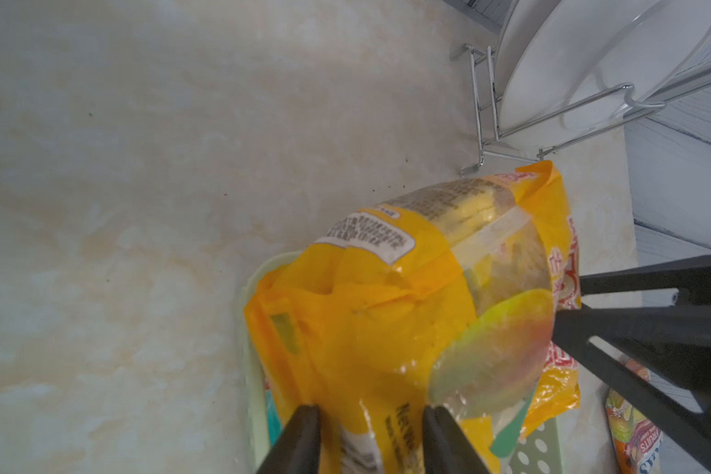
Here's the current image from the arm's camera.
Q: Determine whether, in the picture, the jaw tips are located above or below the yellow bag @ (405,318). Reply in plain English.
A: In the picture, the jaw tips are below the yellow bag @ (405,318).
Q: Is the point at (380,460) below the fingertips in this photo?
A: Yes.
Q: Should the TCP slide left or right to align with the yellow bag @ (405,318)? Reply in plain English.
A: In this image, the yellow bag @ (405,318) sits on the gripper's right.
